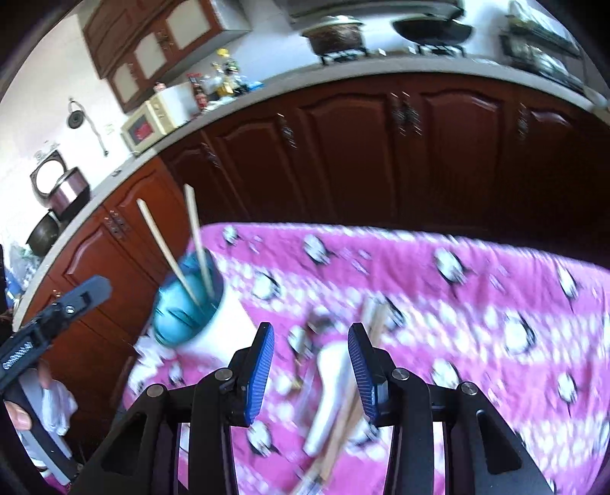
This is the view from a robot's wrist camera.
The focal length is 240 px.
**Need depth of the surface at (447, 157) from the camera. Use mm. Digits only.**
628

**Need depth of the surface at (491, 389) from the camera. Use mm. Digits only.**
179

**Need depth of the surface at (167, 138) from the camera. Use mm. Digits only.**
886

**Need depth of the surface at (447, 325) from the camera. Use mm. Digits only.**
249

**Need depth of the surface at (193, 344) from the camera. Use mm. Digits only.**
225

